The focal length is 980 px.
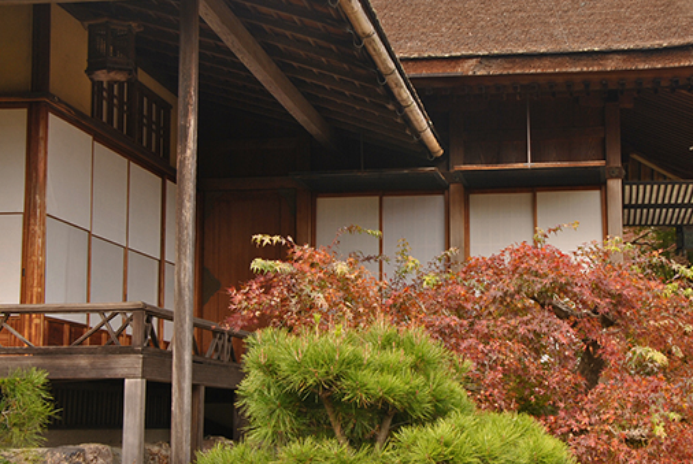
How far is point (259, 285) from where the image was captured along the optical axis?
7512mm

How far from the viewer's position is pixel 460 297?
22.4 feet

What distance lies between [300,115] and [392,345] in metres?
5.44

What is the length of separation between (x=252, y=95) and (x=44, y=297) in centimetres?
315

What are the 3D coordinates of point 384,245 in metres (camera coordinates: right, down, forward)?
(0.40, 0.14, 10.23)

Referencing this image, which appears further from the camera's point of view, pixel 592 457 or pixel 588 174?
pixel 588 174

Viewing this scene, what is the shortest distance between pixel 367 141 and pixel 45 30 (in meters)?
3.74

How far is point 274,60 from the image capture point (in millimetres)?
8154

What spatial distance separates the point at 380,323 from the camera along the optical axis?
12.8ft

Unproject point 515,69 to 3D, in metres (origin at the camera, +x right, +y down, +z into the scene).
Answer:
(1.60, -1.55, 9.14)

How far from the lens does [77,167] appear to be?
807 cm

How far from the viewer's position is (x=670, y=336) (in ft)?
22.6

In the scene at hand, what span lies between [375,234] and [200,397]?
2.47 metres

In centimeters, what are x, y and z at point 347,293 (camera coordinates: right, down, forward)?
(1, 44, 703)

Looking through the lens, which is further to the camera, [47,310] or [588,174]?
[588,174]

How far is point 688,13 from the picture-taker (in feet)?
31.7

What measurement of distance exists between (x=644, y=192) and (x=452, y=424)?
7559mm

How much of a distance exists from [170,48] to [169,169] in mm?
1432

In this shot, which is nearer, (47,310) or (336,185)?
(47,310)

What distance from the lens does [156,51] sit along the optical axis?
914cm

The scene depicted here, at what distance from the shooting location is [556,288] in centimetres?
686
